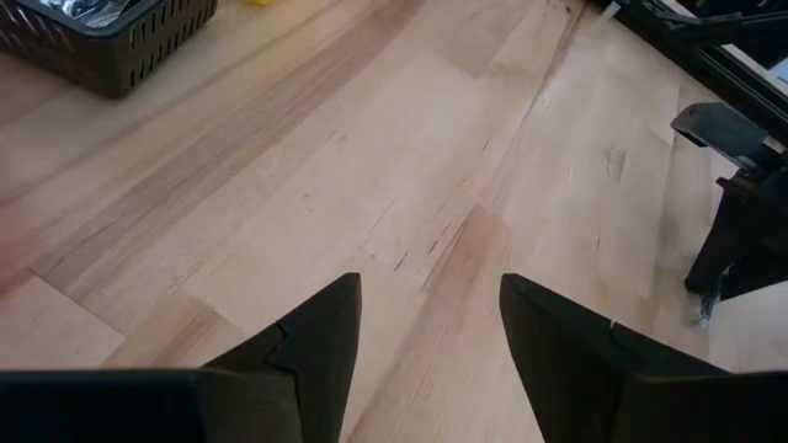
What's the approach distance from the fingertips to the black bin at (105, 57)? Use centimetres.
7.3 cm
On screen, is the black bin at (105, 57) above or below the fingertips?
Above
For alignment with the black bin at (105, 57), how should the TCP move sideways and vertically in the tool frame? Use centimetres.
Left by 12.6 cm and up by 6.5 cm
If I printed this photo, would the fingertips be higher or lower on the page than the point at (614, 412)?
Higher
